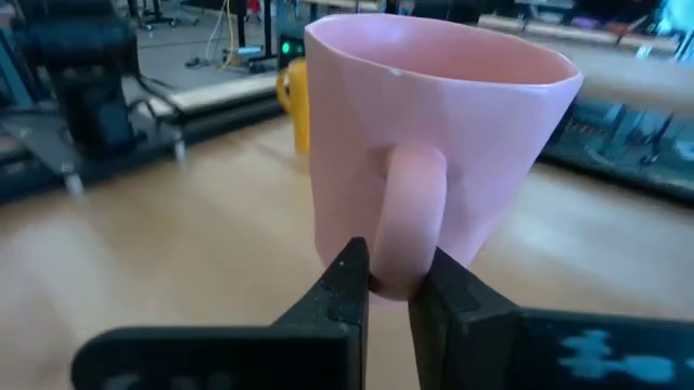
What's the 3D distance the spot at (434,255) to the spot at (462,309) in centimeters?
2.6

What's nearer the camera in this picture, the spot at (462,309) or the spot at (337,195)?
spot at (462,309)

Identify the one closer to the camera: the spot at (99,304) or the spot at (408,226).
spot at (408,226)

